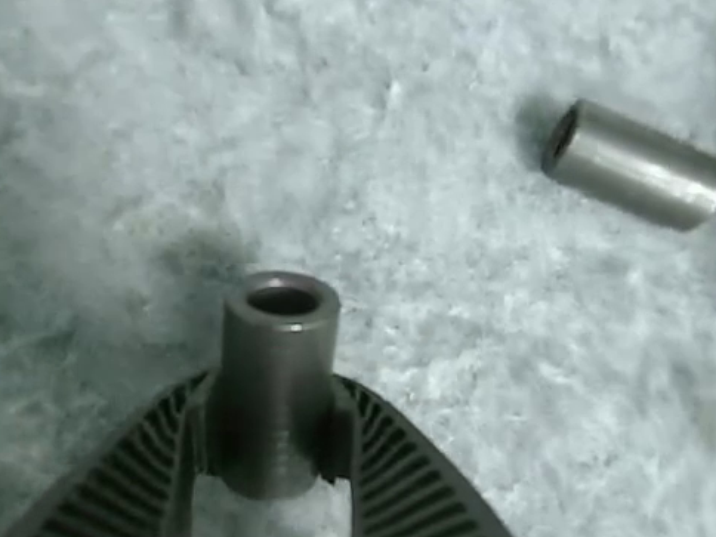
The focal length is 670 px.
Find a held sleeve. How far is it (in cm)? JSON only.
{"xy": [278, 382], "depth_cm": 9.8}
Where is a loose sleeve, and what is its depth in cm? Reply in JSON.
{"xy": [635, 164], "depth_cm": 13.9}
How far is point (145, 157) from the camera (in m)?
0.14
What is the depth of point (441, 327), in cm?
13.8
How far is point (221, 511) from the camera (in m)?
0.12
